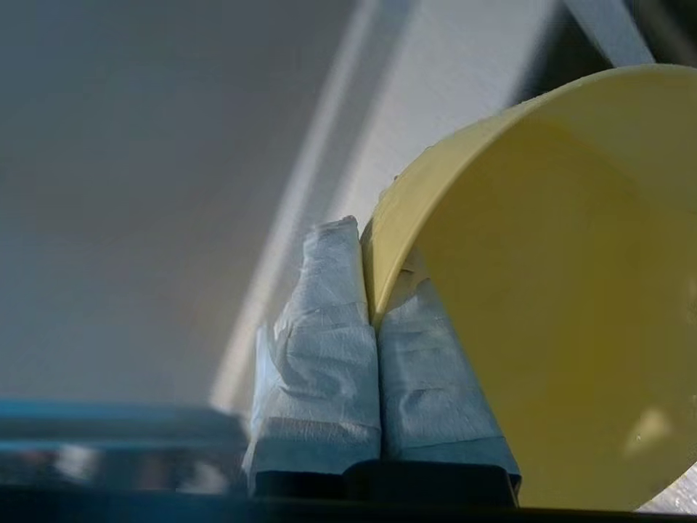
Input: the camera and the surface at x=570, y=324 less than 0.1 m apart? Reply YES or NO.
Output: NO
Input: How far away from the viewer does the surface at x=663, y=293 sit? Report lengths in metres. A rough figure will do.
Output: approx. 0.18 m
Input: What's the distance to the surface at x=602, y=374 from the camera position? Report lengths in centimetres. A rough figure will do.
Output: approx. 19 cm
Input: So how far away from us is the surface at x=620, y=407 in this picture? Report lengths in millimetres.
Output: approx. 187 mm
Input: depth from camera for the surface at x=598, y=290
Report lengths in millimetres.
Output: approx. 189 mm
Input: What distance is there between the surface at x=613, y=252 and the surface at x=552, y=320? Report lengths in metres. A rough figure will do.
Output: approx. 0.03 m
